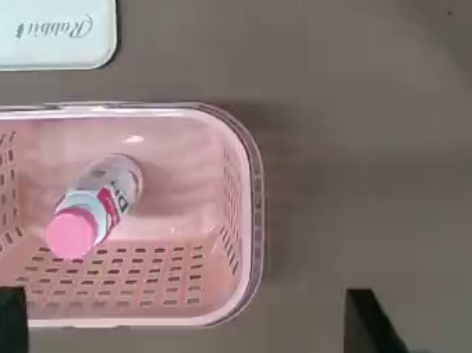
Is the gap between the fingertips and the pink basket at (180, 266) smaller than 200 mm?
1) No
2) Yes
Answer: 1) No
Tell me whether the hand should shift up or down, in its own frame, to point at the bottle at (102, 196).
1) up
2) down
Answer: 2) down
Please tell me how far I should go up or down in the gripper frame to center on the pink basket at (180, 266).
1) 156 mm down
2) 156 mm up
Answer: 1) 156 mm down
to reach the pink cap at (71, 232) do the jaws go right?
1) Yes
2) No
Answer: 2) No
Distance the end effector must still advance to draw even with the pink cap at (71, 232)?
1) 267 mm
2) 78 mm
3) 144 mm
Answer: 1) 267 mm
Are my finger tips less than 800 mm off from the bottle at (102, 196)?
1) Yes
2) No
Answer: 1) Yes
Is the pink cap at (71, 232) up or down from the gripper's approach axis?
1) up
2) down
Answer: 2) down
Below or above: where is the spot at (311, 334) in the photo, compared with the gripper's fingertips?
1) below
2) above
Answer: 1) below
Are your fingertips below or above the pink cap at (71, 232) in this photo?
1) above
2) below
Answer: 2) below
